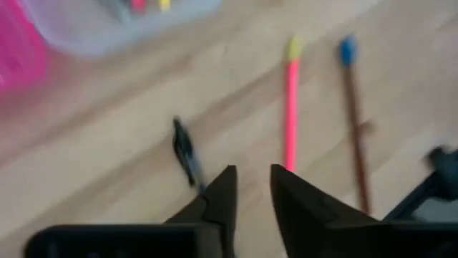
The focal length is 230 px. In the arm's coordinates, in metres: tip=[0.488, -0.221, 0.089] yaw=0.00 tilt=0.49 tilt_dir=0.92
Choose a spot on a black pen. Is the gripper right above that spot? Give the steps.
Black pen: pixel (184, 152)
Where the gripper would land: (212, 158)
Error right in the picture ≈ -0.022 m
Error up in the picture ≈ 0.006 m
Picture right, in the arm's axes = (cos(yaw), sin(yaw)) = (cos(0.00), sin(0.00)) = (1.000, 0.000)
Picture up, in the arm's axes = (-sin(yaw), cos(yaw)) = (0.000, 1.000)
Move = error right × picture right + error up × picture up = -0.022 × (1.000, 0.000) + 0.006 × (0.000, 1.000) = (-0.022, 0.006) m
Goal = tip + move = (0.488, -0.221) + (-0.022, 0.006) = (0.466, -0.215) m
Length of the move = √((-0.022)² + 0.006²) = 0.023 m
Lined up (within 0.02 m)? 0.023 ≥ 0.02, so no
